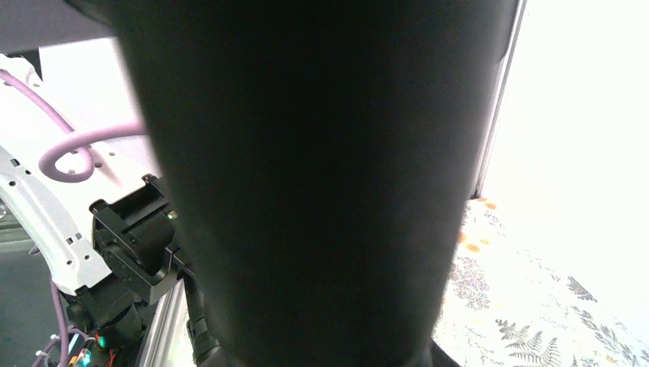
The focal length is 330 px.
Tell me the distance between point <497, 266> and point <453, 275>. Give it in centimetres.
About 9.6 cm, straight-line.

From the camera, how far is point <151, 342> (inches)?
Depth: 19.0 in.

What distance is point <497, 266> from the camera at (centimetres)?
It's 63.5 cm away.

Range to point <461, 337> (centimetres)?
It's roughly 51.2 cm from the lens.

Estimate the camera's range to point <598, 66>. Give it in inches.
It's about 20.2 in away.

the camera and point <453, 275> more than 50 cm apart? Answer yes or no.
Yes.

